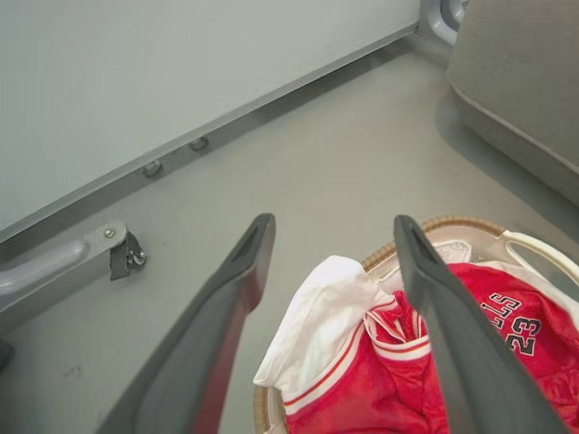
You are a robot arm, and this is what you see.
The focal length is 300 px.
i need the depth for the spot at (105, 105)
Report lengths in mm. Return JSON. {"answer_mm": 449}
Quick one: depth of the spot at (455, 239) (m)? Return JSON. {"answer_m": 0.300}
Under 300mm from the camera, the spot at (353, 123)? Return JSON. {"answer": false}
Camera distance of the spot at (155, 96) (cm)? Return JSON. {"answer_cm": 47.4}
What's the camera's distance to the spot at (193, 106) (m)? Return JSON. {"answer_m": 0.517}
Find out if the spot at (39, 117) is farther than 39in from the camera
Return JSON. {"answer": false}
